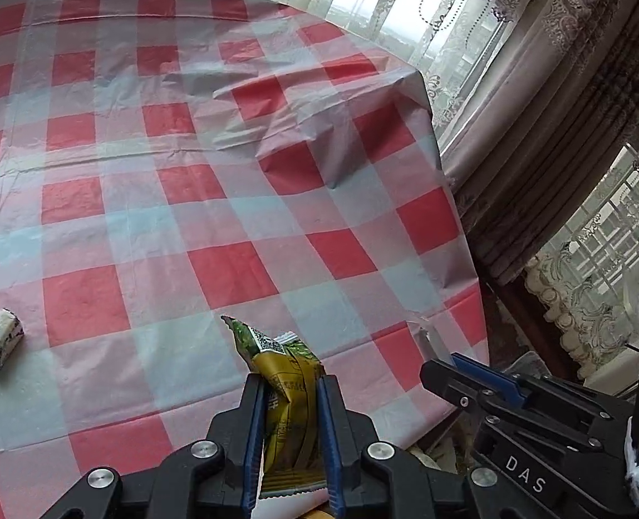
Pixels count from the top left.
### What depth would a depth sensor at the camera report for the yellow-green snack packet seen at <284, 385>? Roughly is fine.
The yellow-green snack packet seen at <284, 385> sits about 0.10 metres away.

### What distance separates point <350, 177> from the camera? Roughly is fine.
Somewhere near 0.36 metres.

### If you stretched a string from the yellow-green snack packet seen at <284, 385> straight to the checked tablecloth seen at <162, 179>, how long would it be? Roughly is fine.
About 0.26 metres.

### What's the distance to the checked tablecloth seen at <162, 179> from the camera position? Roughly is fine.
0.29 metres.

